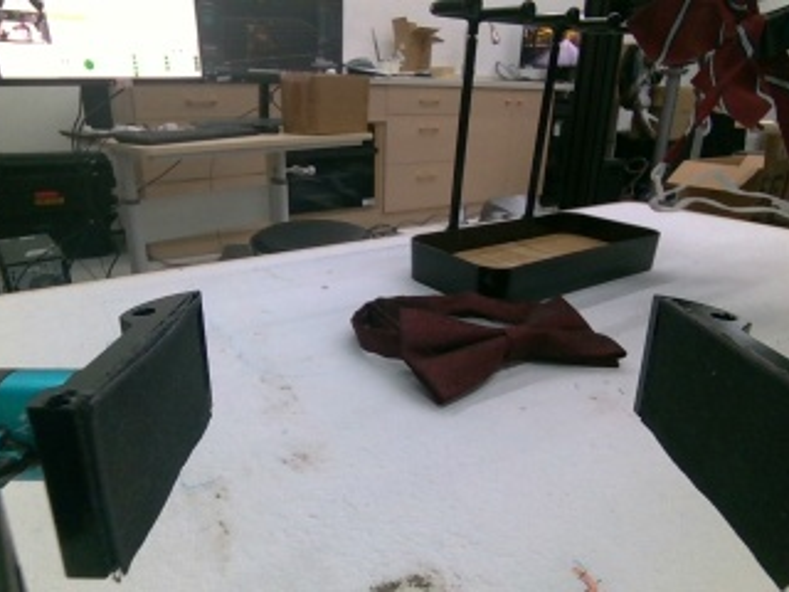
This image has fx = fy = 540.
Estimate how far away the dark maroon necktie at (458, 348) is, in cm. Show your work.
Real span ≈ 13.1 cm
Edges: (372, 352), (613, 342)
Span in pixels = √((613 − 372)² + (352 − 342)²) = 241 px
Depth = focal length × real span ÷ span in pixels = 540 × 13.1 ÷ 241 = 29.4 cm
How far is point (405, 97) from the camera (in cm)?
282.8
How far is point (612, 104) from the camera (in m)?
2.777
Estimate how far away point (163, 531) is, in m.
0.175
